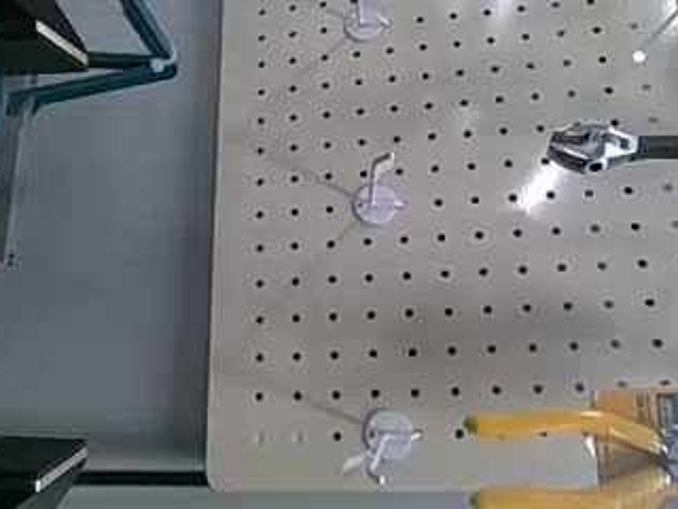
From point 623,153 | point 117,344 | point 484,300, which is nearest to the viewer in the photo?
point 623,153

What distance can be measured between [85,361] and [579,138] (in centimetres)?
42.6

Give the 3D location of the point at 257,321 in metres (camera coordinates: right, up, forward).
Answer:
(-0.064, -0.052, 0.357)

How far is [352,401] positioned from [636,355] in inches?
8.02

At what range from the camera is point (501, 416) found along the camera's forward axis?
0.24 meters

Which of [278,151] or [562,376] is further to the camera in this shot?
[278,151]

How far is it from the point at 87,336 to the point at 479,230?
1.161 feet

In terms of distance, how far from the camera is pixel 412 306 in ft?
1.15

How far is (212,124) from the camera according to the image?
443 millimetres

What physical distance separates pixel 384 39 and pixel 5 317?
437 millimetres

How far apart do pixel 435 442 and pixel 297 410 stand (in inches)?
3.97

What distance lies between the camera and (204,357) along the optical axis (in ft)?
1.29

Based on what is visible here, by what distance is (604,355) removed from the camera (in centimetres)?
33.2

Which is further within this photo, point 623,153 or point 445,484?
point 445,484

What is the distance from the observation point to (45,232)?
43.3cm

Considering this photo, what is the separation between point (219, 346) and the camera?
0.35 metres

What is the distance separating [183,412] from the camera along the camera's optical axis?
0.38 m

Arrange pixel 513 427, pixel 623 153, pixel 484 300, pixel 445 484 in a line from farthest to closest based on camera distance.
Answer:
1. pixel 484 300
2. pixel 445 484
3. pixel 623 153
4. pixel 513 427

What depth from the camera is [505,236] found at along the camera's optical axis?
358 mm

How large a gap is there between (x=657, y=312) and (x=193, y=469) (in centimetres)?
37.7

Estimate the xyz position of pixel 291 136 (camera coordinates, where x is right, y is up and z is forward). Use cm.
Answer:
(-4.1, 10.1, 39.3)

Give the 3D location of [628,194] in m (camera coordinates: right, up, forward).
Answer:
(0.221, 0.046, 0.359)

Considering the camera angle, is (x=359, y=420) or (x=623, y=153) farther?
(x=359, y=420)
